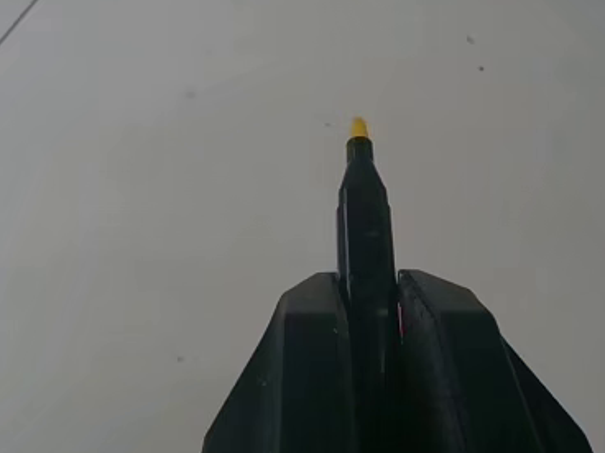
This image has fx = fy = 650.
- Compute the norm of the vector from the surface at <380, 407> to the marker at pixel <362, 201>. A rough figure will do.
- 4 cm
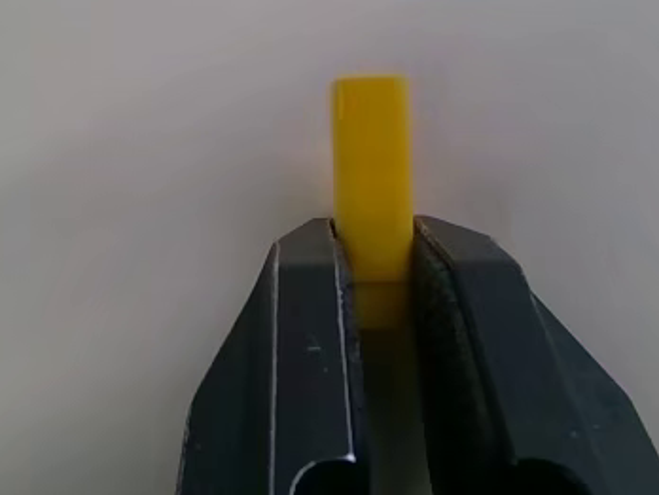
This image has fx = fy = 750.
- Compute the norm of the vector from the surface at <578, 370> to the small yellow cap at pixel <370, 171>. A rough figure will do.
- 3 cm
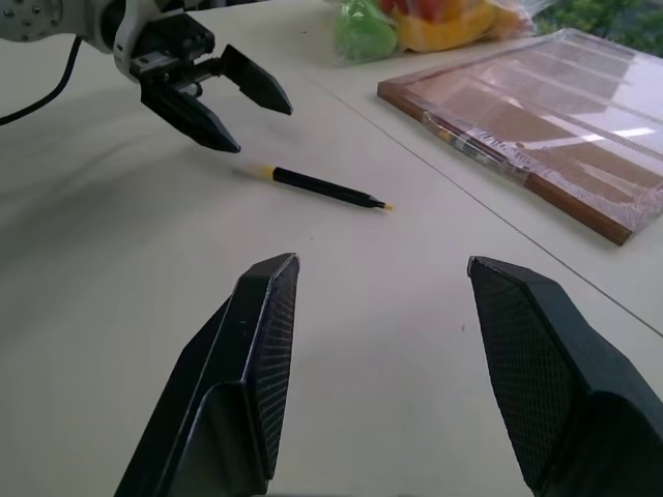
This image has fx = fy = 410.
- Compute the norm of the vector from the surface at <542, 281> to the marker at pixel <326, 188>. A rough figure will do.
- 28 cm
